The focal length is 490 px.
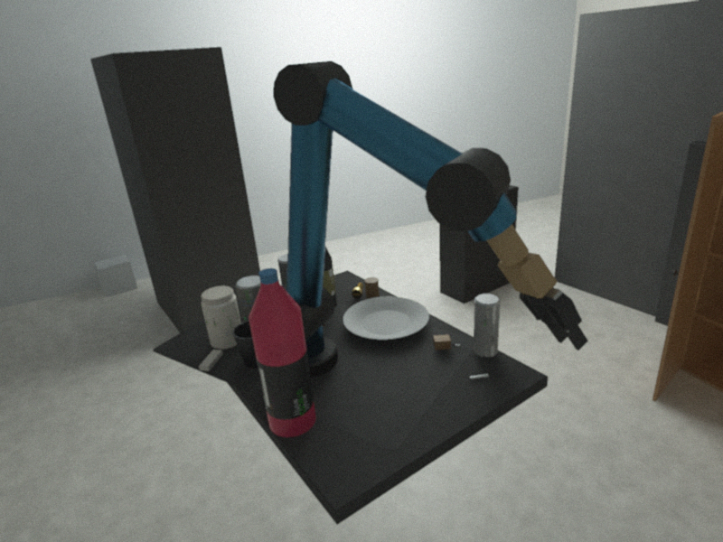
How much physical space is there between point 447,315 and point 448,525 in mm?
1406

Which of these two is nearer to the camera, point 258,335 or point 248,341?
point 258,335

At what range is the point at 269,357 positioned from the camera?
2.678ft

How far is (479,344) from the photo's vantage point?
3.460ft

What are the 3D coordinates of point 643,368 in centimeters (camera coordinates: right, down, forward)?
(132.9, 45.9, 229.7)

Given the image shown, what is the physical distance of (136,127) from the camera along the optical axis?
234.5 cm

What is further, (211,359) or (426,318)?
(426,318)

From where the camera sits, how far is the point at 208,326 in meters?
1.153

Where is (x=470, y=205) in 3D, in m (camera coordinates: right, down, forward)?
(0.146, -0.088, 0.654)

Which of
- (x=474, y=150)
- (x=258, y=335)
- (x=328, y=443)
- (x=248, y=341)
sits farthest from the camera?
(x=248, y=341)

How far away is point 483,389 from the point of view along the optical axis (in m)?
0.967

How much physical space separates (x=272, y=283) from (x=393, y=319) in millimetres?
510

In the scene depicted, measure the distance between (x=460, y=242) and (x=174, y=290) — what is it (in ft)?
5.395

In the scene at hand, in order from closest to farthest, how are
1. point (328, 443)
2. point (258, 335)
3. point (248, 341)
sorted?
point (258, 335) < point (328, 443) < point (248, 341)

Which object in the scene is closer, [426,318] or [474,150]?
[474,150]

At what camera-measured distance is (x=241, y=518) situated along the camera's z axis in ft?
5.585

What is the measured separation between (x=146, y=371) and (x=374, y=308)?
1791 millimetres

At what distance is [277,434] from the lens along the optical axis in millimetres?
890

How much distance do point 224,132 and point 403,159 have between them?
2123mm

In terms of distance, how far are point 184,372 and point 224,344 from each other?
1.542 meters

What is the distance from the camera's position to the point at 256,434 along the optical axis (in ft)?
6.812

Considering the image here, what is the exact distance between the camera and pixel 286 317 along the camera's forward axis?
31.47 inches

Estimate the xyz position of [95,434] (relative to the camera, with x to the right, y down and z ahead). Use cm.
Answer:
(-117.7, 72.5, 215.1)
